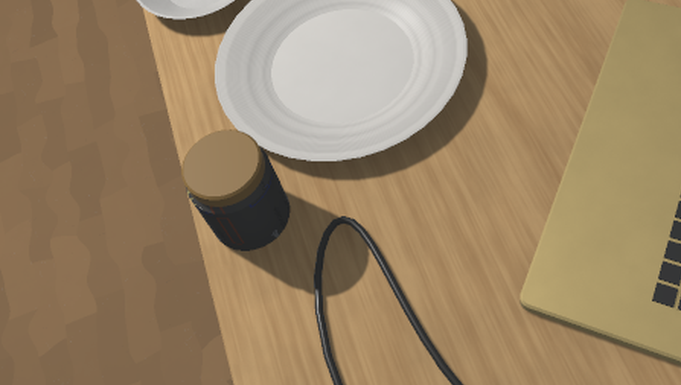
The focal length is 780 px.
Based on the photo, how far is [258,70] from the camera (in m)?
0.783

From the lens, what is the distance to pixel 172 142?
5.356 feet

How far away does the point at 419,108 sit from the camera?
71.7 cm

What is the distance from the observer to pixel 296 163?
0.730m

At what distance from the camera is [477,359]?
0.612 meters

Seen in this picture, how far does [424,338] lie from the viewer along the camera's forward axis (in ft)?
2.036

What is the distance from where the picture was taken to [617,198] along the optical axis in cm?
64.2
